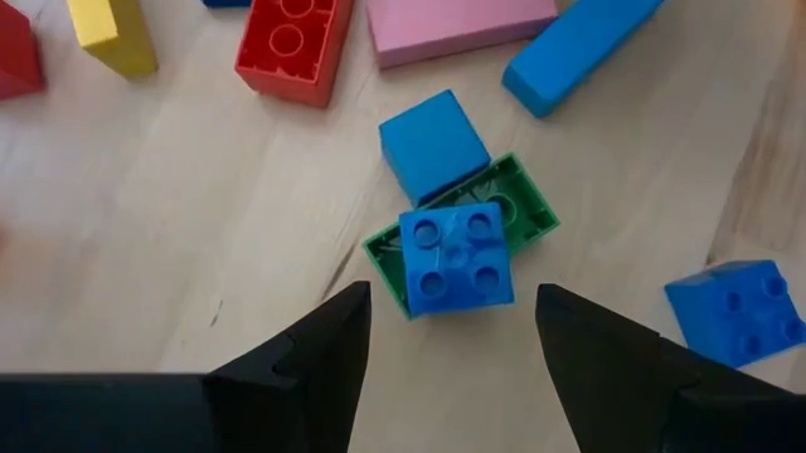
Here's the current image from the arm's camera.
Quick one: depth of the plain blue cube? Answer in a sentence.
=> The distance from the camera to the plain blue cube is 5.6 inches.
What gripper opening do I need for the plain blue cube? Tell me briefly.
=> The plain blue cube has a width of 1.2 inches.
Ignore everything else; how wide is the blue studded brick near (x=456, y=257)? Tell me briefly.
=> The blue studded brick near (x=456, y=257) measures 1.3 inches across.
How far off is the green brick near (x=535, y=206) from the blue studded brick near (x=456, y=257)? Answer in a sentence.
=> The direct distance between the blue studded brick near (x=456, y=257) and the green brick near (x=535, y=206) works out to 1.7 inches.
